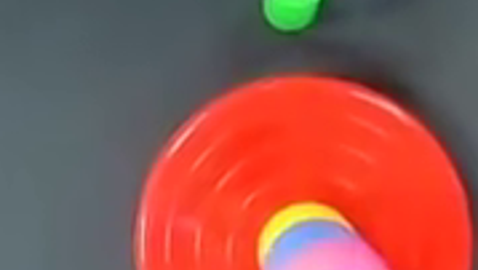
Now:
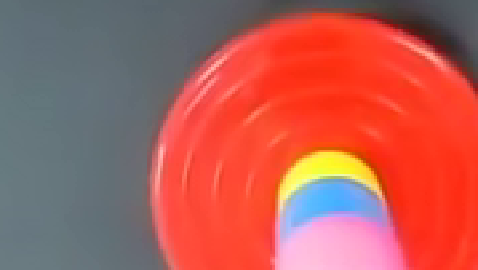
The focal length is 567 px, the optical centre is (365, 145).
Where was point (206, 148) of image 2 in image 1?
[187, 207]
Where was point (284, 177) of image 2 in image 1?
[263, 229]
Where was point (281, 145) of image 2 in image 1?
[258, 200]
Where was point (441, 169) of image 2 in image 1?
[411, 212]
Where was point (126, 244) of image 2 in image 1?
out of view
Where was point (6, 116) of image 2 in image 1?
out of view
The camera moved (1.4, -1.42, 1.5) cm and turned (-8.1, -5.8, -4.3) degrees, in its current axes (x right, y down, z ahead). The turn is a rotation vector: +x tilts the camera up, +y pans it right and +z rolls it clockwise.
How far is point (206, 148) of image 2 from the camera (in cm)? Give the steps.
Same point in image 1: (187, 207)
Lens distortion: too large to triangulate
Depth by eye ≈ 25.0 cm
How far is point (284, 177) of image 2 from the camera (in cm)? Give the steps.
Same point in image 1: (263, 229)
Lens distortion: small
Corrected for the turn = (263, 229) rotated by (8.1, 5.8, 4.3) degrees = (319, 142)
Disparity in x = 319 - 284 = 35 px
Pixels from centre = 319 - 365 = -46 px
Depth = (focal length · move right - pixels from centre · move ahead) / disparity = (567 · 1.4 - (-46) · 1.5) / 35 = (793.8 - (-69)) / 35 = 862.8 / 35 = 24.7 cm
